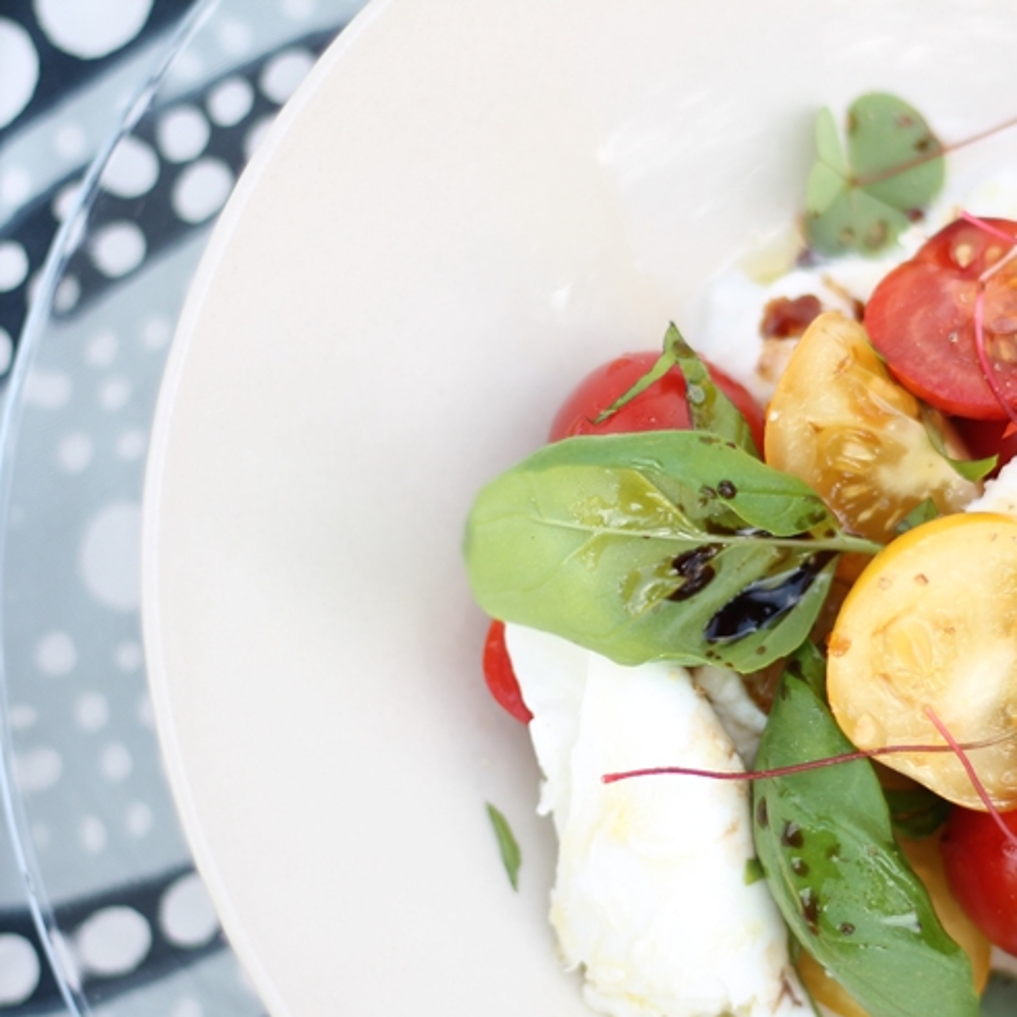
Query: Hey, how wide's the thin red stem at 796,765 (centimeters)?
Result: 0.1
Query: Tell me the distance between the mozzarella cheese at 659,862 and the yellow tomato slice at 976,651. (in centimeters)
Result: 4.7
